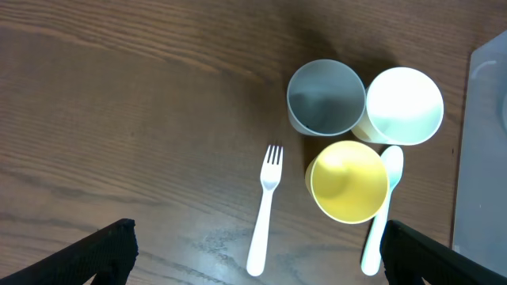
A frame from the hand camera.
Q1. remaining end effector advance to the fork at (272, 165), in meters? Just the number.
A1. 0.208

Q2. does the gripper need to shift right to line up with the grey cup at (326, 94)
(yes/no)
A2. Yes

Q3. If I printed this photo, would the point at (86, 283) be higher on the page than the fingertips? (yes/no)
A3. No

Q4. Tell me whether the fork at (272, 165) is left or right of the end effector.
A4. right

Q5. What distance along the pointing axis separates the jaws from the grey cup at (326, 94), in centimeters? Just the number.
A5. 23.9

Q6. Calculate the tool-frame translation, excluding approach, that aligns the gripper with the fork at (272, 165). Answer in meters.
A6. 0.021 right / 0.097 down

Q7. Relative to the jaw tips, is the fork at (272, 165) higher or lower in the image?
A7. Higher

